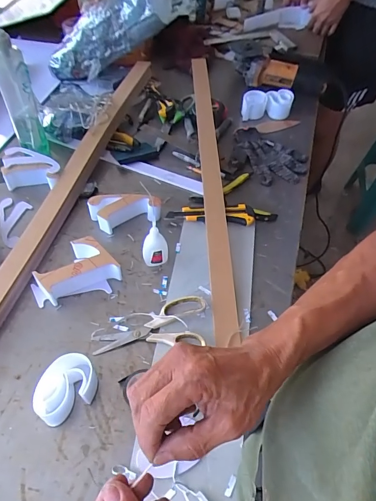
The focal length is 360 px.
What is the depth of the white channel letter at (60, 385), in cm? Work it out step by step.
Edge pixels: (33, 410), (94, 368)
True size ≈ 10.3 cm
Size in pixels = √((94 − 33)² + (410 − 368)²) = 74 px
Depth = focal length × true size ÷ size in pixels = 360 × 10.3 ÷ 74 = 50.1 cm
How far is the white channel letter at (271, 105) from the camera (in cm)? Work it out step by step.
Edge pixels: (241, 105), (292, 103)
True size ≈ 13.1 cm
Size in pixels = √((292 − 241)² + (105 − 103)²) = 51 px
Depth = focal length × true size ÷ size in pixels = 360 × 13.1 ÷ 51 = 92.5 cm
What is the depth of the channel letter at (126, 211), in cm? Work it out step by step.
Edge pixels: (89, 214), (160, 212)
True size ≈ 14.0 cm
Size in pixels = √((160 − 89)² + (214 − 212)²) = 71 px
Depth = focal length × true size ÷ size in pixels = 360 × 14.0 ÷ 71 = 71.0 cm
